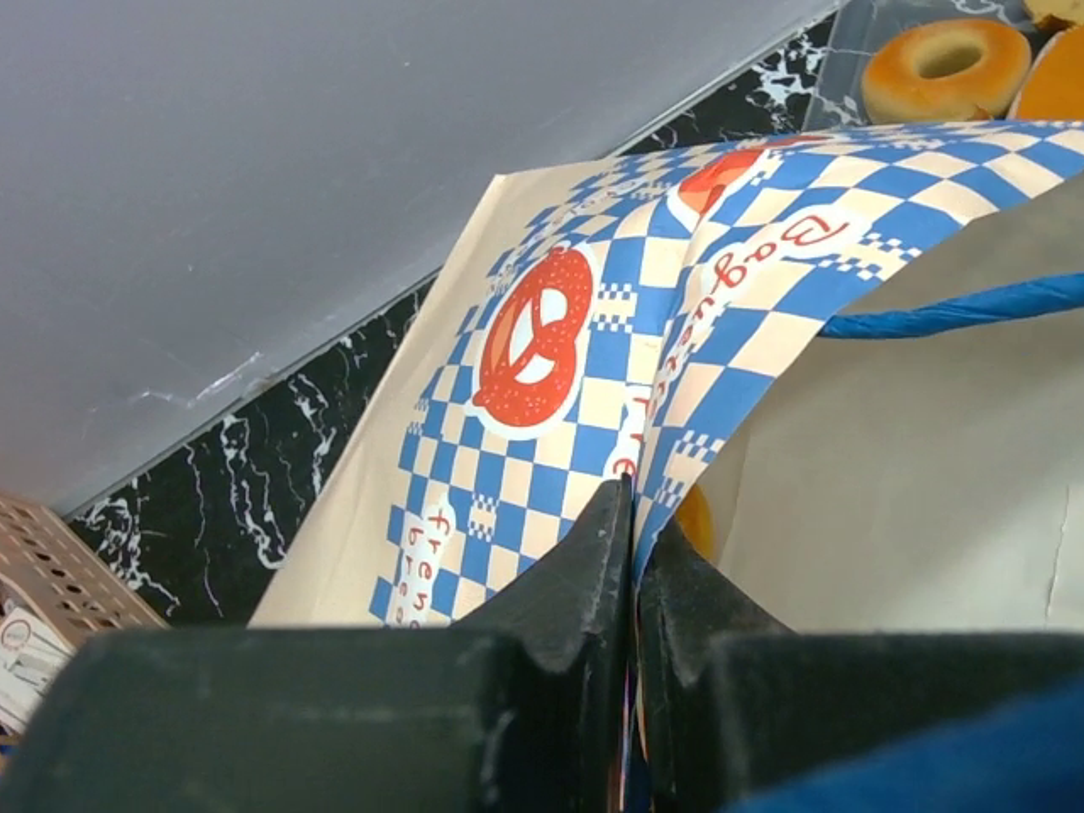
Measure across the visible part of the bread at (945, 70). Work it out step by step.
Physical size: about 9.5 cm
Edge pixels: (864, 74), (1028, 66)
Apparent size = sqrt((1028 - 864)^2 + (74 - 66)^2) = 164 px
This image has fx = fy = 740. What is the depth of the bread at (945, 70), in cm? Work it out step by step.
Distance from the camera = focal length * physical size / apparent size = 740 * 9.5 / 164 = 42.9 cm
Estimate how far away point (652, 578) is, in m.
0.100
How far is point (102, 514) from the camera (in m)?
0.533
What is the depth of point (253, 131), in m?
0.436
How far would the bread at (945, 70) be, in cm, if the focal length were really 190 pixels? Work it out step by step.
Distance from the camera = focal length * physical size / apparent size = 190 * 9.5 / 164 = 11.0 cm
